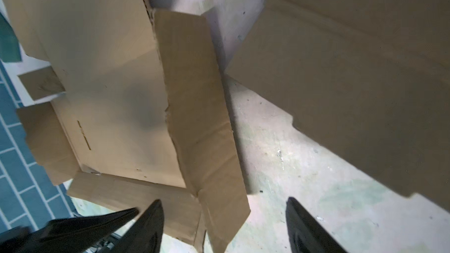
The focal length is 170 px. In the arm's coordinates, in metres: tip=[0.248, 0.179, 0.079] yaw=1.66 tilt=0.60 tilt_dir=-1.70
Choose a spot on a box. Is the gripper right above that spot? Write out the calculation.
Box: at (137, 122)
Spot straight below the gripper: (260, 152)
Offset right in the image ~ -0.153 m
Offset up in the image ~ -0.004 m
Image right, in the arm's axes = (cos(yaw), sin(yaw)) = (cos(1.66), sin(1.66)) = (-0.089, 0.996)
Image up, in the arm's axes = (-sin(yaw), cos(yaw)) = (-0.996, -0.089)
Move = offset right * image right + offset up * image up = -0.153 * (-0.089, 0.996) + (-0.004) * (-0.996, -0.089) = (0.018, -0.152) m
Goal = tip + move = (0.248, 0.179) + (0.018, -0.152) = (0.266, 0.027) m
Length of the move = sqrt(0.018**2 + (-0.152)**2) = 0.153 m
Lined up (within 0.02 m)? 0.153 >= 0.02, so no
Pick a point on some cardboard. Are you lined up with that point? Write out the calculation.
Cardboard: at (346, 51)
Spot straight below the gripper: (260, 152)
Offset right in the image ~ 0.044 m
Offset up in the image ~ 0.077 m
Image right, in the arm's axes = (cos(yaw), sin(yaw)) = (cos(1.66), sin(1.66)) = (-0.089, 0.996)
Image up, in the arm's axes = (-sin(yaw), cos(yaw)) = (-0.996, -0.089)
Move = offset right * image right + offset up * image up = 0.044 * (-0.089, 0.996) + 0.077 * (-0.996, -0.089) = (-0.081, 0.037) m
Goal = tip + move = (0.248, 0.179) + (-0.081, 0.037) = (0.167, 0.216) m
Length of the move = sqrt((-0.081)**2 + 0.037**2) = 0.089 m
Lined up (within 0.02 m)? 0.089 >= 0.02, so no
